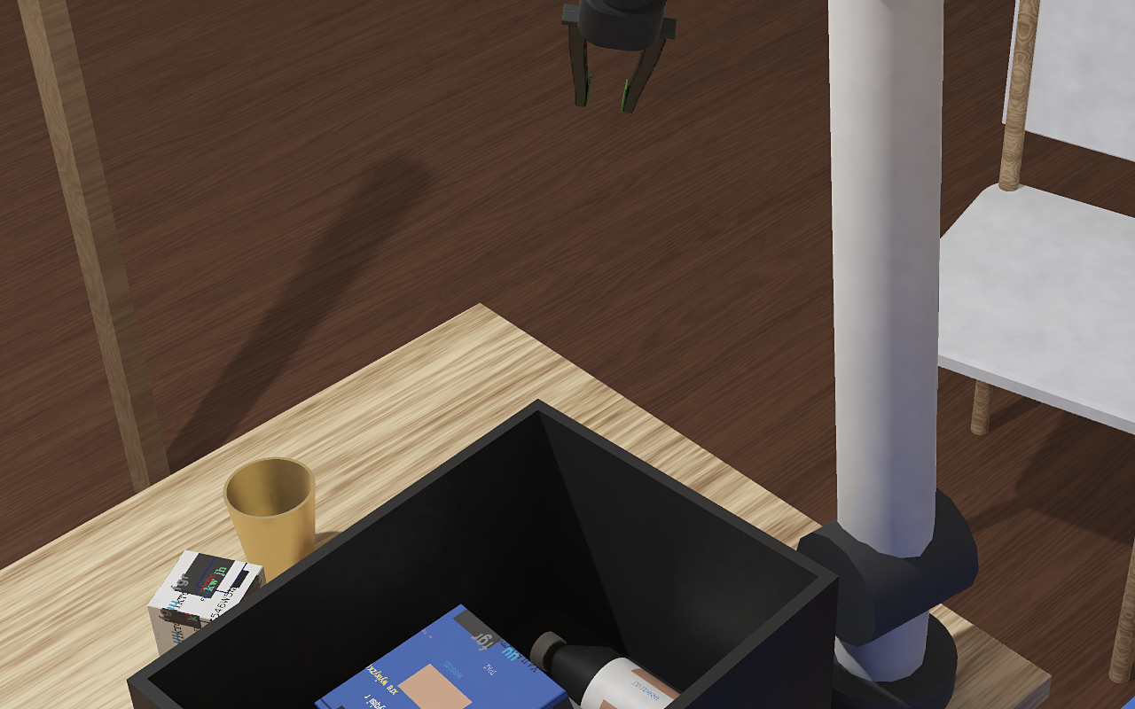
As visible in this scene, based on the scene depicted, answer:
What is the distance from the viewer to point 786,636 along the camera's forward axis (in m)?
1.360

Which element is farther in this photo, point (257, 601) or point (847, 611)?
point (847, 611)

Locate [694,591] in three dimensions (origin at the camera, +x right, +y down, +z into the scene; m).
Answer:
(0.098, 0.183, 1.506)

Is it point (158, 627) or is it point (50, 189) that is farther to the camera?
point (50, 189)

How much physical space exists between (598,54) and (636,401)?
3.753 ft

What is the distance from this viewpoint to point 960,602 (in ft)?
9.202

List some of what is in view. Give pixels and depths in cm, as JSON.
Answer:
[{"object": "cup", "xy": [270, 498], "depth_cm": 171.9}]

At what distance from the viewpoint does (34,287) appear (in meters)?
3.509

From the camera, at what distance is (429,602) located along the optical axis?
1.541 m

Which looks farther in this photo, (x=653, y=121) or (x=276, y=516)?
(x=653, y=121)

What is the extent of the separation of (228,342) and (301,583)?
1992 millimetres

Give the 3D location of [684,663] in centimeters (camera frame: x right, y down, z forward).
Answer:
(9.4, 24.8, 156.7)

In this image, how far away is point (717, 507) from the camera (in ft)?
4.737

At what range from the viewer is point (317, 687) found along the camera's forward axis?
4.854ft

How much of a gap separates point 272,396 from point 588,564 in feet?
5.632

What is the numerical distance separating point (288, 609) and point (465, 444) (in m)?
0.458

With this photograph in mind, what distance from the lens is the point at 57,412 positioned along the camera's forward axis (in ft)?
10.586

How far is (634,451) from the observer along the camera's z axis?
6.007 feet
